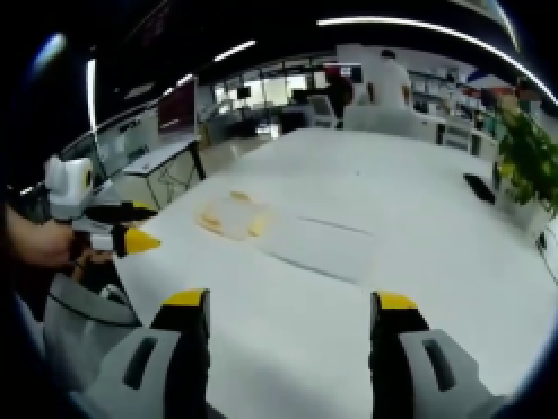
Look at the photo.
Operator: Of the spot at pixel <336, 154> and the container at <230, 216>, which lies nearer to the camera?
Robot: the container at <230, 216>
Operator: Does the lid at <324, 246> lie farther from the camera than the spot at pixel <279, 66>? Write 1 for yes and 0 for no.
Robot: 0
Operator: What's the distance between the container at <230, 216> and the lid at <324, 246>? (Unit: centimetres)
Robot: 22.0 centimeters
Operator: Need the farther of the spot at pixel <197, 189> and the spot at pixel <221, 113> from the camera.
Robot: the spot at pixel <221, 113>
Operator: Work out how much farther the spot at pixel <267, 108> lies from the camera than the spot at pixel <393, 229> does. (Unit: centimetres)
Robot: 422.3 centimeters
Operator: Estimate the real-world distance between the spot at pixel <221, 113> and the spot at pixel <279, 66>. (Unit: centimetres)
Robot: 221.6 centimeters
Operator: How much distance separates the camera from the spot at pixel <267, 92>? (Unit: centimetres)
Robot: 454.5 centimeters
